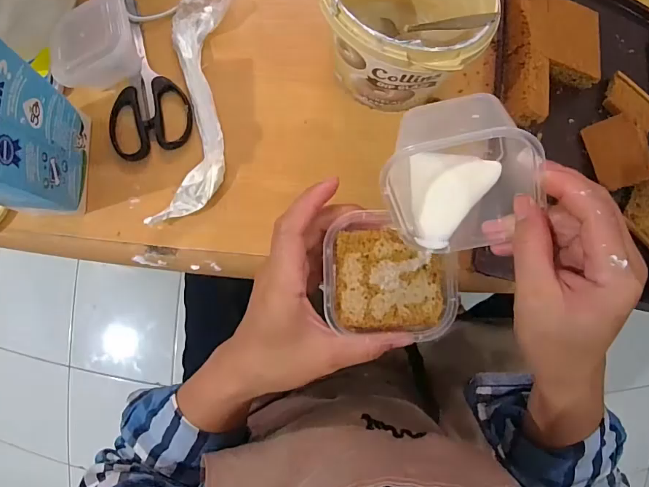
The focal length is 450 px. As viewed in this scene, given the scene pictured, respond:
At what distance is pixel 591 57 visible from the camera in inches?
13.87

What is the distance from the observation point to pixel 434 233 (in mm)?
239

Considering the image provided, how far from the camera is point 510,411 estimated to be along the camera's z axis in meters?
0.302

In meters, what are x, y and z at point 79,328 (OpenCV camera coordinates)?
(-0.624, 0.231, 1.013)

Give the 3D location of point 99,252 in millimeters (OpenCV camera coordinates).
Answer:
(-196, 10, 358)

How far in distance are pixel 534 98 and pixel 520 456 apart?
11.21 inches

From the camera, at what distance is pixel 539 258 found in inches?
7.83

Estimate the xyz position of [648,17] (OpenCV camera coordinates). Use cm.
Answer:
(42.2, -27.1, 40.2)

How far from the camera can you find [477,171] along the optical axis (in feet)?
0.788

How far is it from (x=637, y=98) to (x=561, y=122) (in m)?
0.098

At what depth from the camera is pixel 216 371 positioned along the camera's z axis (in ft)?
0.939

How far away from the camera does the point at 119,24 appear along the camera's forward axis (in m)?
0.309

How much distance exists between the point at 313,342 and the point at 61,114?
26.2cm

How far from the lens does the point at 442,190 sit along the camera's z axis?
24.0cm

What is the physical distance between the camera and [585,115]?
15.08 inches
